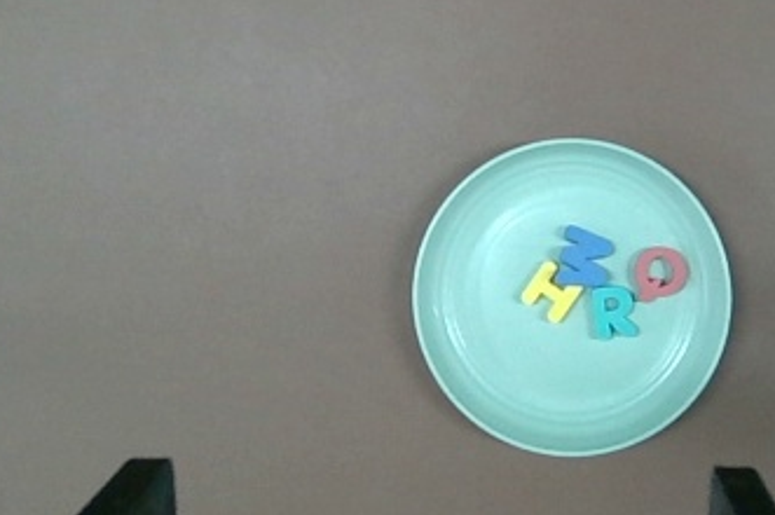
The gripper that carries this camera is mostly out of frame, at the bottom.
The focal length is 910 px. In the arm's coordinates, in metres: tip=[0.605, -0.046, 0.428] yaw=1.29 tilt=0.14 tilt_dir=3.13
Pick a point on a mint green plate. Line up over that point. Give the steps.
Mint green plate: pixel (558, 392)
Spot straight below the gripper: (514, 297)
Gap right in the image ≈ 0.027 m
Gap up in the image ≈ -0.062 m
Image right, in the arm's axes = (cos(yaw), sin(yaw)) = (cos(1.29), sin(1.29)) = (0.277, 0.961)
Image up, in the arm's axes = (-sin(yaw), cos(yaw)) = (-0.961, 0.277)
Move = gap right × image right + gap up × image up = 0.027 × (0.277, 0.961) + (-0.062) × (-0.961, 0.277) = (0.067, 0.009) m
Goal = tip + move = (0.605, -0.046) + (0.067, 0.009) = (0.672, -0.037) m
Length of the move = √(0.067² + 0.009²) = 0.068 m
Lined up before the move (within 0.02 m)? 0.068 ≥ 0.02, so no
